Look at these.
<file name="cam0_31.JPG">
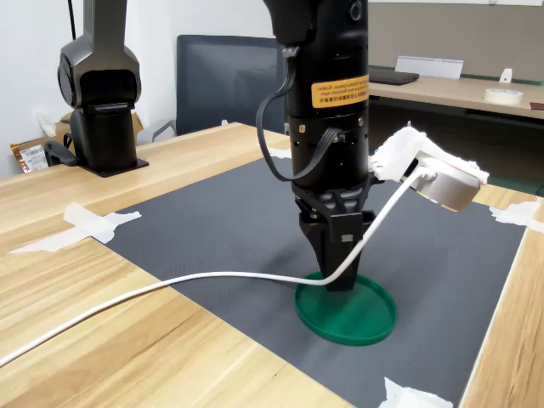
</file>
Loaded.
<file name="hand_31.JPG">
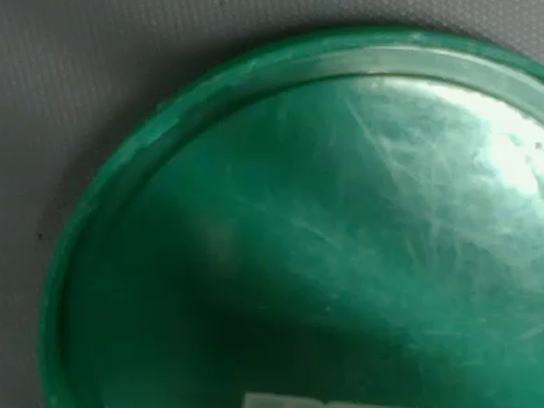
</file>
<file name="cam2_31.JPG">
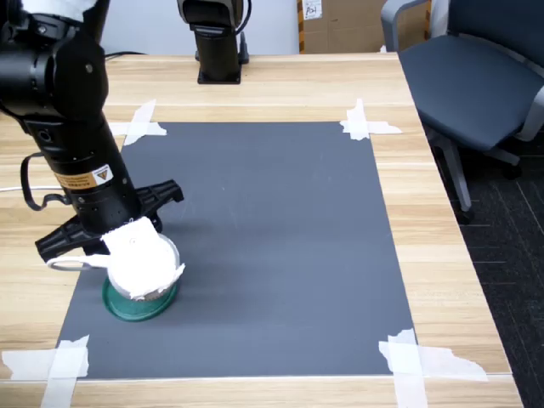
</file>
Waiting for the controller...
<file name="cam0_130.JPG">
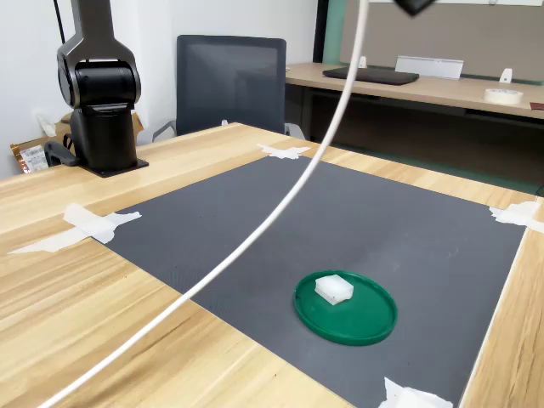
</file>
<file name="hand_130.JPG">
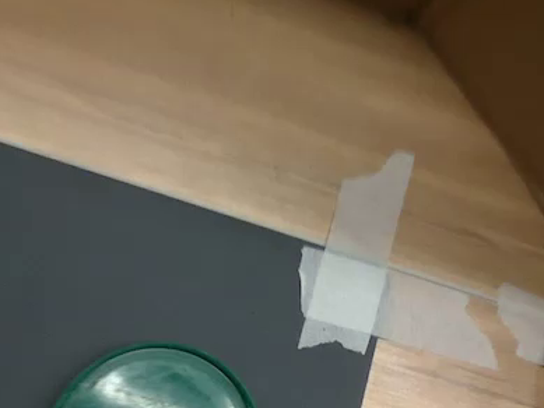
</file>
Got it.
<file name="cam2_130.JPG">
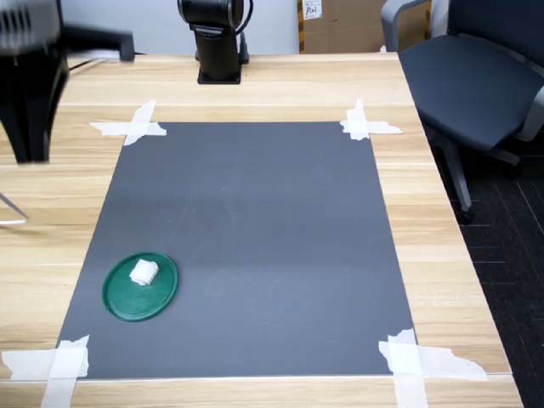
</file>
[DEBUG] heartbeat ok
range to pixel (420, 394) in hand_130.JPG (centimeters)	38
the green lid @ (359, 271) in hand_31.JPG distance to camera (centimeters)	14
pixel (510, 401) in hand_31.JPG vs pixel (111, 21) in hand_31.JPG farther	pixel (510, 401) in hand_31.JPG
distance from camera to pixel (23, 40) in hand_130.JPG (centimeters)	38
